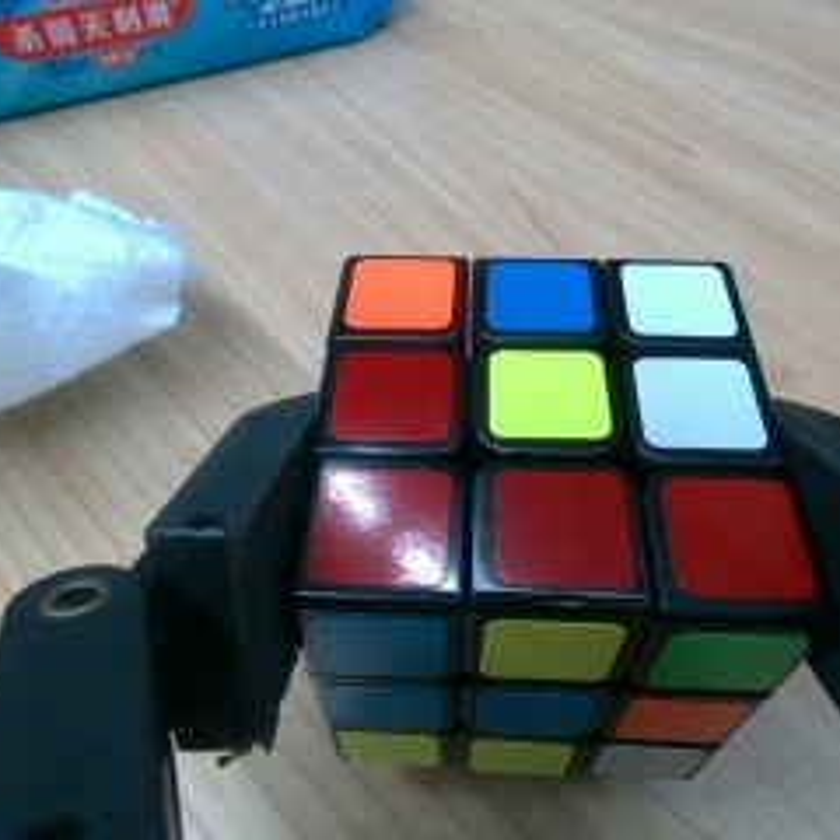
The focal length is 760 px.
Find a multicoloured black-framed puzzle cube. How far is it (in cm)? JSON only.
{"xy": [558, 579], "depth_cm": 7.0}
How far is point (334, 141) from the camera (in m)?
0.242
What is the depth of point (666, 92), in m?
0.265
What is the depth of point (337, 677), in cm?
8.3
